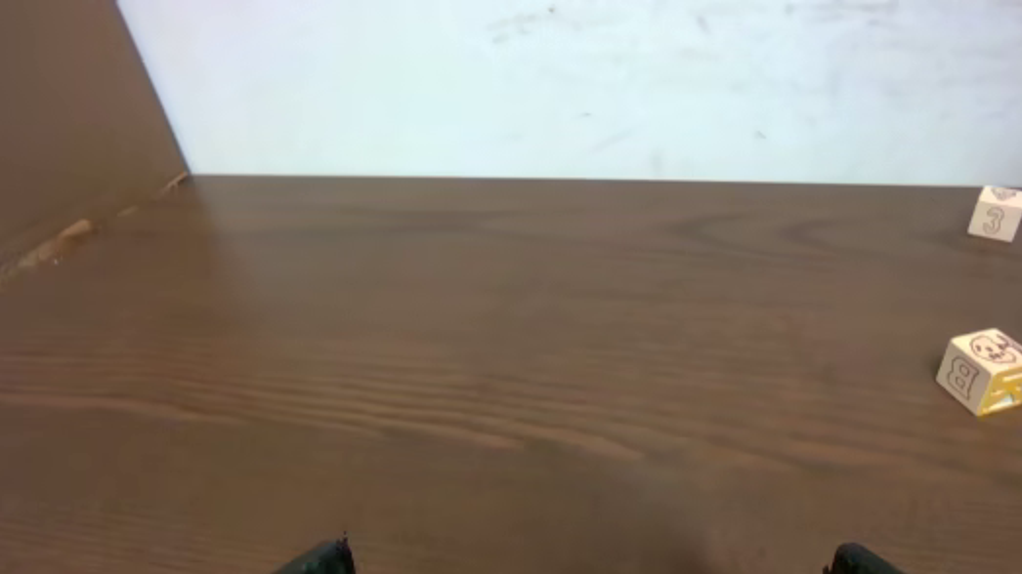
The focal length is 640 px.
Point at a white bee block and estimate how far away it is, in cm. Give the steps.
Pixel: (1001, 202)
Opposite edges: (990, 237), (1007, 187)
Apparent size = √((1007 - 990)² + (237 - 187)²) = 53 px
Physical size ≈ 3.6 cm
Distance = focal length · physical size / apparent size = 640 · 3.6 / 53 = 43.5 cm
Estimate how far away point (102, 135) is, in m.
0.56
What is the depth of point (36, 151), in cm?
50.7
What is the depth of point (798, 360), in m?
0.37
